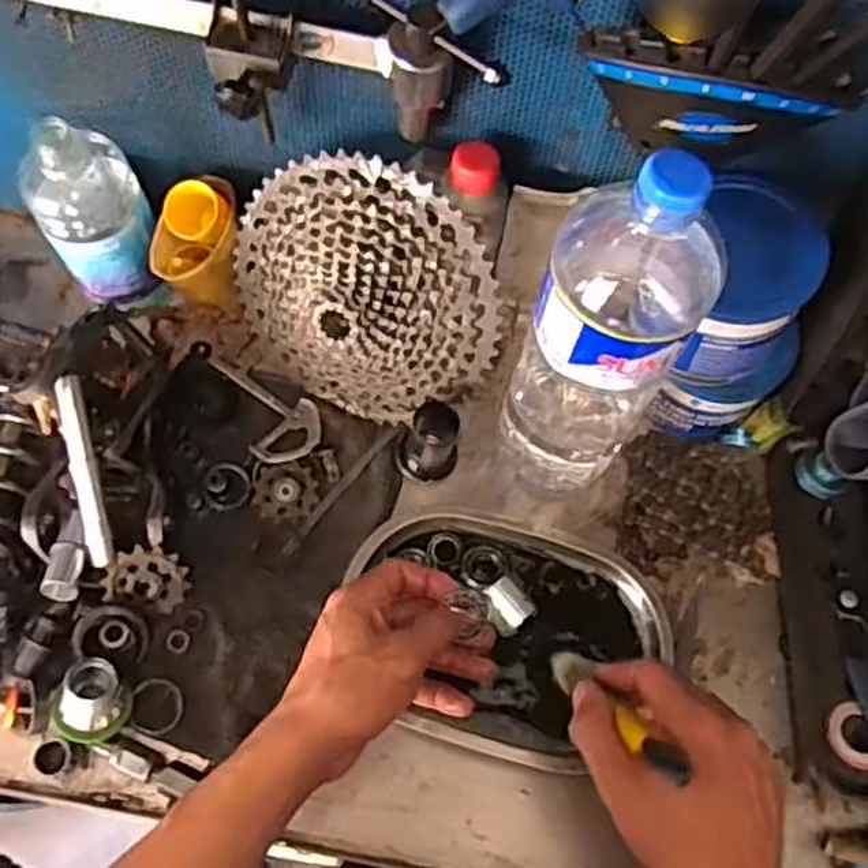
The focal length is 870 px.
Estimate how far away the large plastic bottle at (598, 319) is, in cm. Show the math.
Edge pixels: (692, 155), (526, 485)
Actual size ≈ 22.4 cm
Size in pixels = √((692 - 526)² + (485 - 155)²) = 369 px
Distance = focal length × actual size / size in pixels = 870 × 22.4 / 369 = 52.8 cm
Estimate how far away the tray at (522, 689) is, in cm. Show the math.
Edge pixels: (350, 560), (672, 662)
Actual size ≈ 23.0 cm
Size in pixels = √((672 - 350)² + (662 - 560)²) = 338 px
Distance = focal length × actual size / size in pixels = 870 × 23.0 / 338 = 59.2 cm
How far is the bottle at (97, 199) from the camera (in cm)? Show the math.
Edge pixels: (37, 120), (146, 298)
Actual size ≈ 15.0 cm
Size in pixels = √((146 - 37)² + (298 - 120)²) = 209 px
Distance = focal length × actual size / size in pixels = 870 × 15.0 / 209 = 62.4 cm
